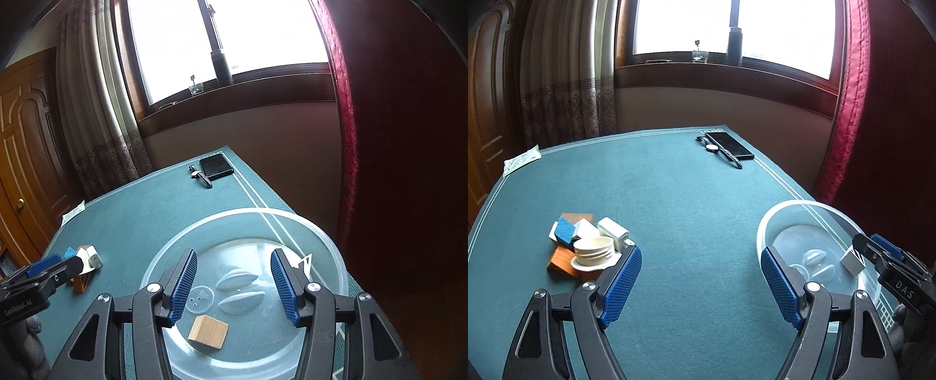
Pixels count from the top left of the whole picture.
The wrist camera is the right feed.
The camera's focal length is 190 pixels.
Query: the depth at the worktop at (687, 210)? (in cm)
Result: approximately 29.9cm
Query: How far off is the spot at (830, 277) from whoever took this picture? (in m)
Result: approximately 0.204m
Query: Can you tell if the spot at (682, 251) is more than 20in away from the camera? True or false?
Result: false
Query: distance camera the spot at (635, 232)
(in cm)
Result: approximately 25.1cm
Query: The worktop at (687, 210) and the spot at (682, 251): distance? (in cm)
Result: approximately 7.9cm
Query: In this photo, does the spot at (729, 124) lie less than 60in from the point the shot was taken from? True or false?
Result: true
